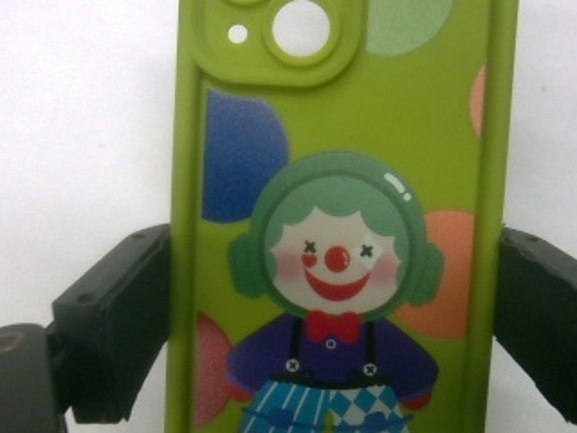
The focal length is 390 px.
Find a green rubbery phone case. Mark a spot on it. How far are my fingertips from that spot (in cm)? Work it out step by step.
Where the fingertips would meet: at (324, 239), depth ≈ 11.2 cm
Green rubbery phone case: at (343, 128), depth ≈ 7.8 cm
Forward = object depth - fingertip depth = 7.8 - 11.2 = -3.4 cm
Right of the fingertips ≈ 0.1 cm
Down from the fingertips ≈ -2.4 cm
Straight-line distance = √(forward² + right² + down²) = √((-3.4)² + 0.1² + (-2.4)²) = 4.2 cm
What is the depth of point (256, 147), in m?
0.080
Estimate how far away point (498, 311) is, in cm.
8.1
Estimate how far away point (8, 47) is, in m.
0.155
